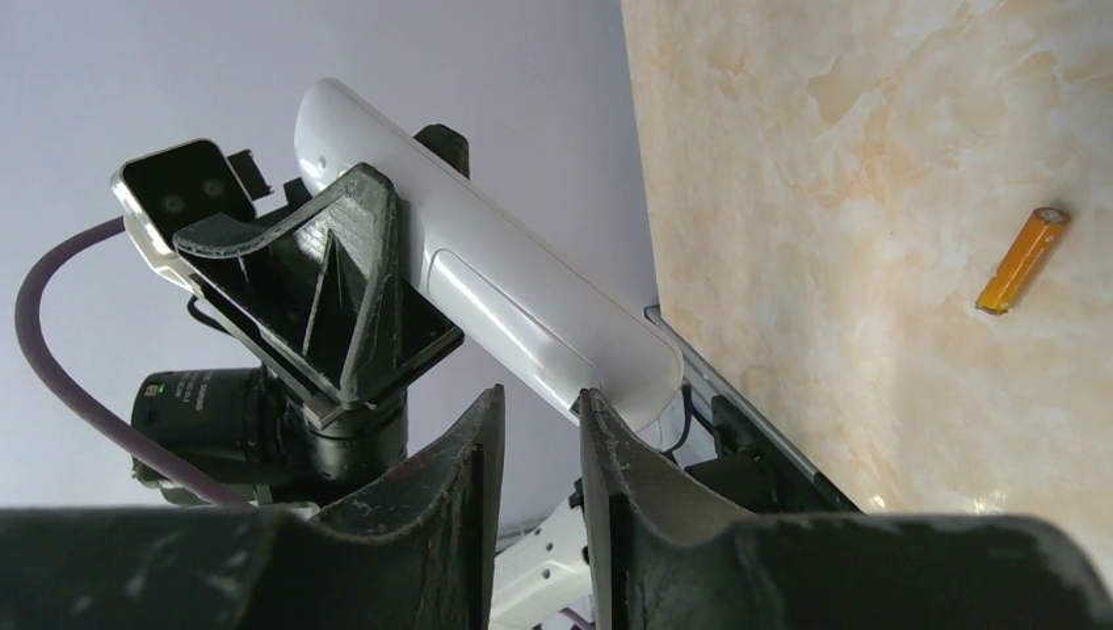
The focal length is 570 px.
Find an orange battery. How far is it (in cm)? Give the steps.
Position in the image: (1041, 232)
Edge pixels: (988, 313), (1057, 209)
Size in the image = √((1057 - 988)² + (313 - 209)²) = 125 px
Real size ≈ 4.2 cm
Depth = focal length · real size / size in the image = 570 · 4.2 / 125 = 19.2 cm
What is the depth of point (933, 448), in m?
0.270
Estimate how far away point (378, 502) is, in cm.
7.5
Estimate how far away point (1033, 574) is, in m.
0.032
